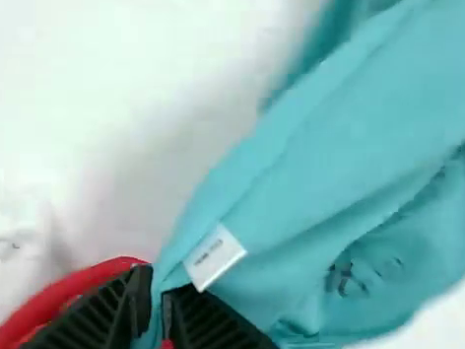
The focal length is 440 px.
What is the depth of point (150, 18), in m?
0.205
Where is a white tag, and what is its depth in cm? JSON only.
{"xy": [220, 250], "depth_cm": 11.6}
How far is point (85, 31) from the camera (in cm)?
21.2
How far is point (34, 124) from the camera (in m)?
0.232
